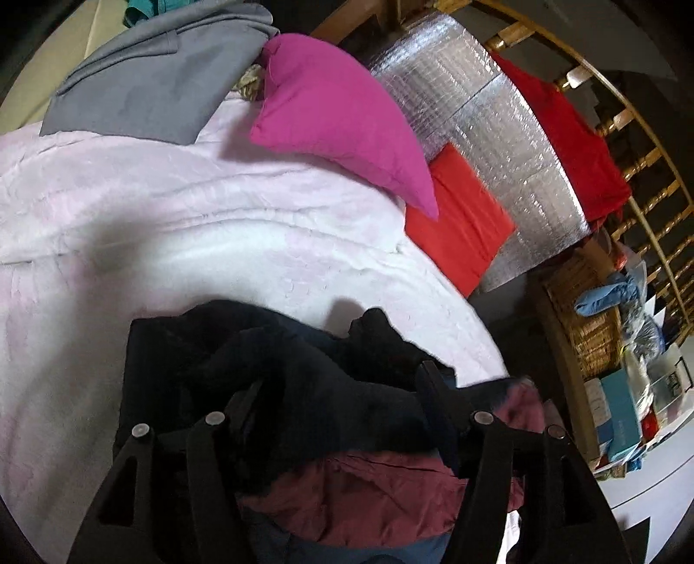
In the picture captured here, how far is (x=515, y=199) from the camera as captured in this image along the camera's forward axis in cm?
79.8

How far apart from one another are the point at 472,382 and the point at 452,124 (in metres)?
0.78

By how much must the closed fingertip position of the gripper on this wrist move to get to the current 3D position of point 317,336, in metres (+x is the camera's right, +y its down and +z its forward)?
(-0.027, 0.001, 0.117)

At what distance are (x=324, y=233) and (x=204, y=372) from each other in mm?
298

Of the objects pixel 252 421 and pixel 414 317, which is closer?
pixel 252 421

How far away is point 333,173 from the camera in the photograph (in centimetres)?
41.6

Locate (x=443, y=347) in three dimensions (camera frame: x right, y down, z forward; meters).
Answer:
(0.186, 0.095, 0.486)

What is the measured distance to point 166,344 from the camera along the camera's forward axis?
0.14 meters

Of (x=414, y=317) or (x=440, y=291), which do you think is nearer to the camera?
(x=414, y=317)

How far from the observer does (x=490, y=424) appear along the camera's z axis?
6.7 centimetres

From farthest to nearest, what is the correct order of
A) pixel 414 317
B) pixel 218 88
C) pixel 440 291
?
pixel 440 291, pixel 414 317, pixel 218 88

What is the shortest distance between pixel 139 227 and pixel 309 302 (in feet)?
0.66

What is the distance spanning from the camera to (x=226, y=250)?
24.2 cm

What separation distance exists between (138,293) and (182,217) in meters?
0.10

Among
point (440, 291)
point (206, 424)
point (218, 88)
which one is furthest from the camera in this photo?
point (440, 291)

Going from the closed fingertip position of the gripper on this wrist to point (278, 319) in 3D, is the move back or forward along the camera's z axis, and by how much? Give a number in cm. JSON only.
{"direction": "forward", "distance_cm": 9.1}

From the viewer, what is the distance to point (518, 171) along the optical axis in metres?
0.73

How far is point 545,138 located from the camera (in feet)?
1.98

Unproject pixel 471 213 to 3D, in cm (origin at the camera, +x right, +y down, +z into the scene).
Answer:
(40.5, -27.7, 77.2)

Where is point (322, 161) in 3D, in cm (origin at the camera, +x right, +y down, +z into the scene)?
(-4.0, -23.0, 40.5)

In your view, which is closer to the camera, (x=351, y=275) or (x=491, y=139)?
(x=351, y=275)

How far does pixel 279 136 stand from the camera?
0.860 ft

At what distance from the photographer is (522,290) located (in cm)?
102.5

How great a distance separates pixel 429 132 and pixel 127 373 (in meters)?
0.96

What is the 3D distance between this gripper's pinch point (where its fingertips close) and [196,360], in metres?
0.09

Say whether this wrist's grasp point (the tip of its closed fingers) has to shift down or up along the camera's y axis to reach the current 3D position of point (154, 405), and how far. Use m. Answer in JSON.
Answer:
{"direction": "down", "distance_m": 0.026}

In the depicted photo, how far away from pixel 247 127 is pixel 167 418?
1.387 ft
